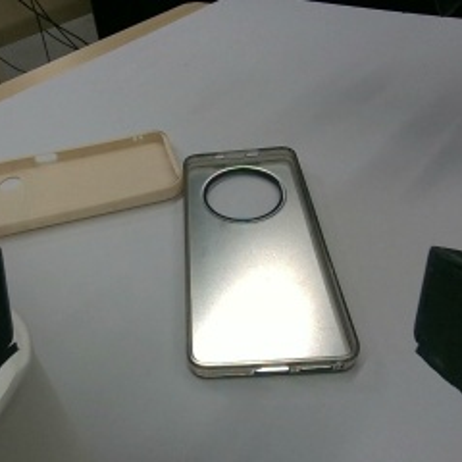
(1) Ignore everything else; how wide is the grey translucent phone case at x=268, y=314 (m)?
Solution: 0.081 m
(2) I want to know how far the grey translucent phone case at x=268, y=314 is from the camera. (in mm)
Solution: 216 mm
